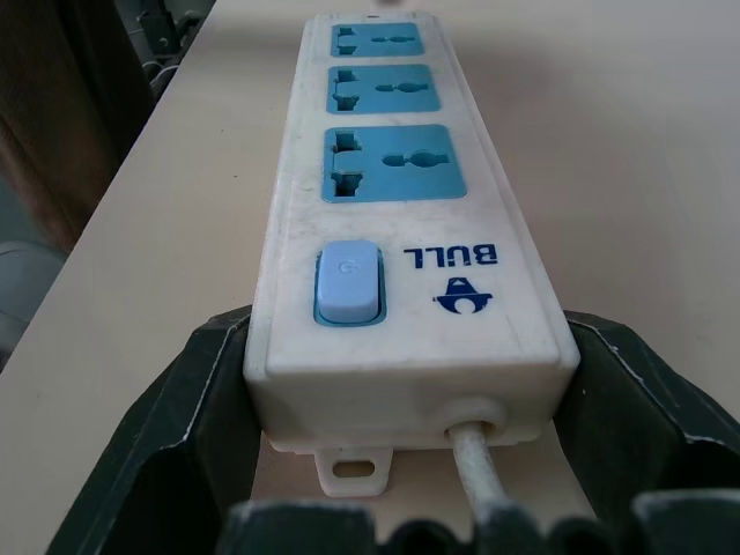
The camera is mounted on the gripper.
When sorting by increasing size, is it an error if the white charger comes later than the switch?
no
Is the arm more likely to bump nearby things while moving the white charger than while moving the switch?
yes
